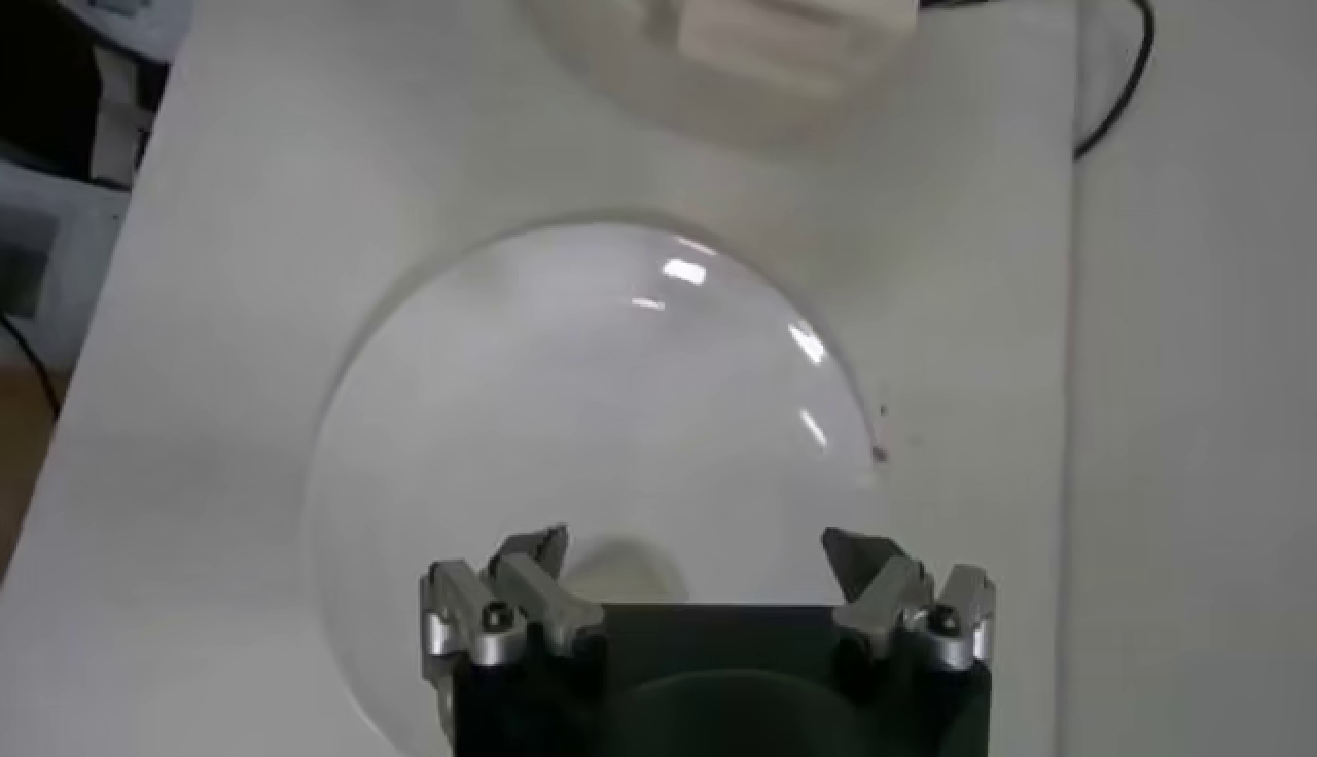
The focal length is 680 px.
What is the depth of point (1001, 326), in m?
0.477
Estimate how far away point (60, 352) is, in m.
0.774
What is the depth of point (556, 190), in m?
0.410
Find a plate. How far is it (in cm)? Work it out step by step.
Position in the image: (515, 412)
Opposite edges: (312, 559), (839, 354)
Size in the image = √((839 - 312)² + (559 - 354)²) = 565 px
True size ≈ 31.9 cm
Distance = focal length × true size / size in the image = 680 × 31.9 / 565 = 38.4 cm
